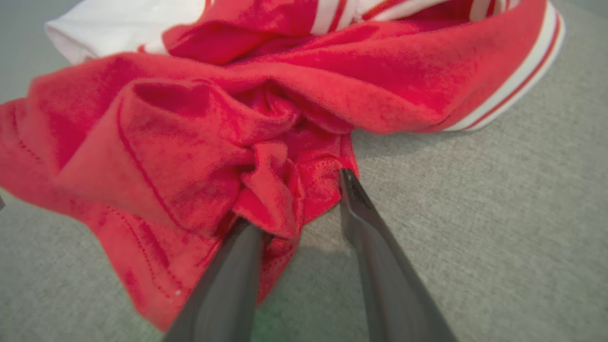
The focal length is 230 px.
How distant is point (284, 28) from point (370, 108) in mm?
42

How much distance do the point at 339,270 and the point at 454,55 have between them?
3.38 inches

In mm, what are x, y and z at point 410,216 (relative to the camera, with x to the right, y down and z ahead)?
(43, 21, 92)

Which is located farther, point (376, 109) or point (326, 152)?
point (326, 152)

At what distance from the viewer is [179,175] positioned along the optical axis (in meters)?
0.068

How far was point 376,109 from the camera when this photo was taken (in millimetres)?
78

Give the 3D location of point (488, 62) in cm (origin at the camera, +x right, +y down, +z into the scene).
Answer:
(6.4, -3.5, 7.9)

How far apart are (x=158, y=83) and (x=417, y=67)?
0.274 ft

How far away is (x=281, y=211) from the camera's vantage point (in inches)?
3.01

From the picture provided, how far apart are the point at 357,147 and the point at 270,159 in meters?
0.044

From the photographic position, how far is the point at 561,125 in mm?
107

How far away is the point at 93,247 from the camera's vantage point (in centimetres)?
9.5

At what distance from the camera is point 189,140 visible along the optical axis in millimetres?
69

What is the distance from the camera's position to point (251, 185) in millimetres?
77

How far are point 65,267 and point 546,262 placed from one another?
0.195 meters

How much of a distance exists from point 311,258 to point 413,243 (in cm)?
3.9

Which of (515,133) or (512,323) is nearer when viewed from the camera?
(512,323)

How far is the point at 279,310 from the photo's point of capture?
82 mm

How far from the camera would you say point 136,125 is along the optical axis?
64 mm

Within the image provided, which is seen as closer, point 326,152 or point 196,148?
point 196,148

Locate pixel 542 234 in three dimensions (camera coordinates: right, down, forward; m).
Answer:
(0.094, 0.029, 0.087)
